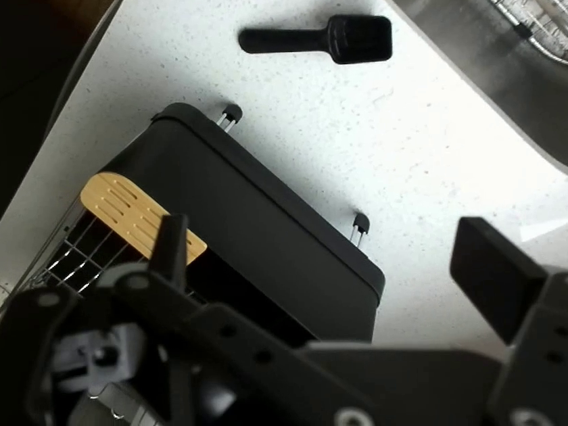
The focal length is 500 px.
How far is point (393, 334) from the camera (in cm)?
67.0
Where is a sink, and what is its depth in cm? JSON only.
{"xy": [567, 115], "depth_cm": 56.2}
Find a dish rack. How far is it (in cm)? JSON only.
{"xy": [263, 223], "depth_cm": 46.3}
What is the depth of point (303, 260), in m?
0.466
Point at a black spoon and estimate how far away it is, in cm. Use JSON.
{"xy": [321, 40], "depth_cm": 45.0}
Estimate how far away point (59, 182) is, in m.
0.749
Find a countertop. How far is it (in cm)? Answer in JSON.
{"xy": [440, 135], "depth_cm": 48.2}
